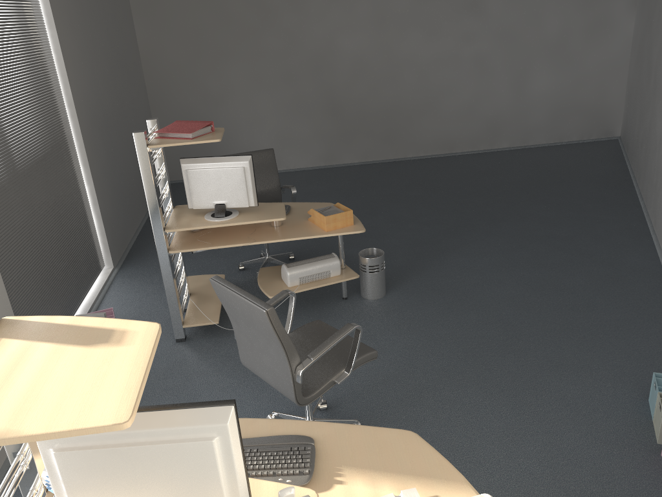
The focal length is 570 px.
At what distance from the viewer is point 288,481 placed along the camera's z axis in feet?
6.35

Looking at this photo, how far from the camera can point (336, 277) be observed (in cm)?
445

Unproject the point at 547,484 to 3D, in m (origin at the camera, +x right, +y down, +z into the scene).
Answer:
(1.06, 1.15, 2.80)

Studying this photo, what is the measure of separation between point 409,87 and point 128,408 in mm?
7707

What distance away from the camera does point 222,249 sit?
5.89 meters

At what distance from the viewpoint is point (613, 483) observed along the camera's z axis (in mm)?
2776

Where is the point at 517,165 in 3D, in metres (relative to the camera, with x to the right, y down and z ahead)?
(2.59, -1.15, 7.95)

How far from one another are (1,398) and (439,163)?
759 cm

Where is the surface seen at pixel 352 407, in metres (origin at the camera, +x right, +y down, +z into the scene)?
(0.13, 0.95, 3.44)

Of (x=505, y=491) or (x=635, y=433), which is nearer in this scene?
(x=505, y=491)

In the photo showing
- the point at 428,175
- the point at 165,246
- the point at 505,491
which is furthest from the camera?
the point at 428,175

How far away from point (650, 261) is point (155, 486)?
4.73 meters

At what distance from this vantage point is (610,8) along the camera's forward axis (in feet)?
26.8

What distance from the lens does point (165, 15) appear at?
24.8ft

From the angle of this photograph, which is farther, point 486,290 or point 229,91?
point 229,91

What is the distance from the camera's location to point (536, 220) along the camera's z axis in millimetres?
5988

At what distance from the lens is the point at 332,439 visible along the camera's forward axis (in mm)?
2143

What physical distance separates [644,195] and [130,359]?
245 inches

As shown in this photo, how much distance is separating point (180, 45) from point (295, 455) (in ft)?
22.7

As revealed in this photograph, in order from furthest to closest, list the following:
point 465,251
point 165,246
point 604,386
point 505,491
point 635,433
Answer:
point 465,251
point 165,246
point 604,386
point 635,433
point 505,491

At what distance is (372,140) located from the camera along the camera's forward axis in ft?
27.9

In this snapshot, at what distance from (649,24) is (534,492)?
6268mm
